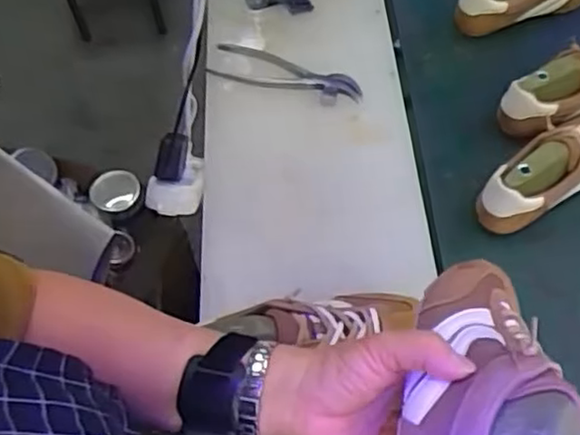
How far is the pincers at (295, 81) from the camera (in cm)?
82.7
